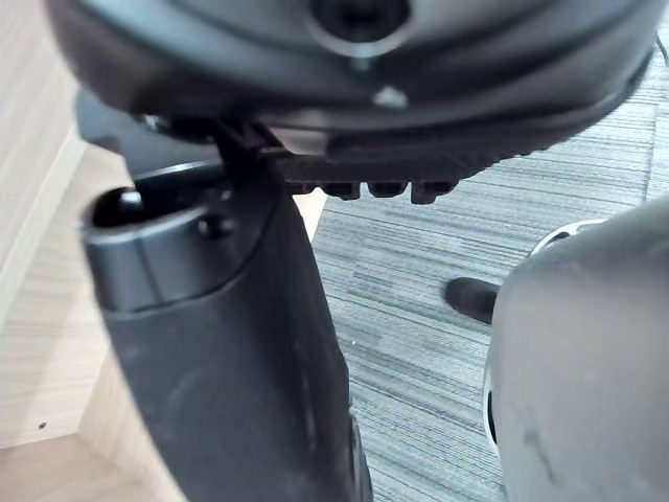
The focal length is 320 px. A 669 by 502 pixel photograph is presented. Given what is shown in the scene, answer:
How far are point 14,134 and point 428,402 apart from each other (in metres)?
0.62

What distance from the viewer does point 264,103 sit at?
0.04 meters

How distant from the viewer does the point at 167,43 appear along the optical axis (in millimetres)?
38

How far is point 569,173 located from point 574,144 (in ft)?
0.18

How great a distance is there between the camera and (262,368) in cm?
4.5

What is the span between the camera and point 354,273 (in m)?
0.65

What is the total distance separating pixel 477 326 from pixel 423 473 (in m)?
0.26

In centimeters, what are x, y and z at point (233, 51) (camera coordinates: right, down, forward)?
(-1.3, -2.5, 3.9)

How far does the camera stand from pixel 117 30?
1.47 inches

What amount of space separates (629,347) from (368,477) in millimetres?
111

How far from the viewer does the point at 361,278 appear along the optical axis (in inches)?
25.46

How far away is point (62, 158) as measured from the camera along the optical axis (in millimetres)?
276

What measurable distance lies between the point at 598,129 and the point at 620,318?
60.6cm

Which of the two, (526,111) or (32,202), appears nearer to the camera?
(526,111)

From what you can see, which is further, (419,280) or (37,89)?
(419,280)

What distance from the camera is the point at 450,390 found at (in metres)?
0.55

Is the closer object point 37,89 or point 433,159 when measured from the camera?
point 433,159

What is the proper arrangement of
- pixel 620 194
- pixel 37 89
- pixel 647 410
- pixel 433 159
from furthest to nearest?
pixel 620 194 > pixel 37 89 > pixel 647 410 > pixel 433 159

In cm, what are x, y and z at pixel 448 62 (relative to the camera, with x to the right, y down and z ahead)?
(1.4, -2.5, 4.1)

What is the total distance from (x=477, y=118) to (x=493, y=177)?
2.055 feet

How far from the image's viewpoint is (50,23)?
0.138ft

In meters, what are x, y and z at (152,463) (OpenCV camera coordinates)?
(-0.353, 0.387, 0.591)

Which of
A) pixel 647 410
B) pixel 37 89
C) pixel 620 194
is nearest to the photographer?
pixel 647 410
